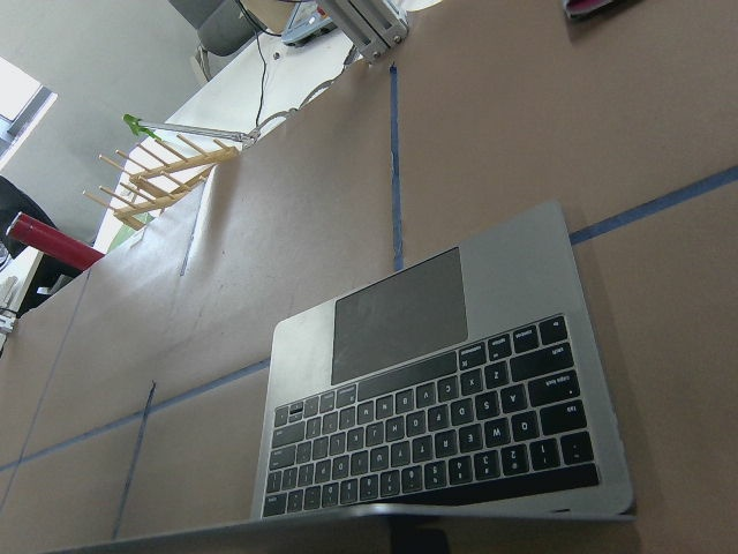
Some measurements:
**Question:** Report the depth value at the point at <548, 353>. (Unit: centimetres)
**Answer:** It's 33.6 centimetres away.

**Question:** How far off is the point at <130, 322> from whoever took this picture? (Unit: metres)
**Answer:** Its depth is about 0.833 metres.

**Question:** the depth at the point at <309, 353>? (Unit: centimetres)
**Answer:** About 49.3 centimetres from the camera.

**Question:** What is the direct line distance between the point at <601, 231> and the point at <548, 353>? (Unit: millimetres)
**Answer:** Roughly 94 millimetres.

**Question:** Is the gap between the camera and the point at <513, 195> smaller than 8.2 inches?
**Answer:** no

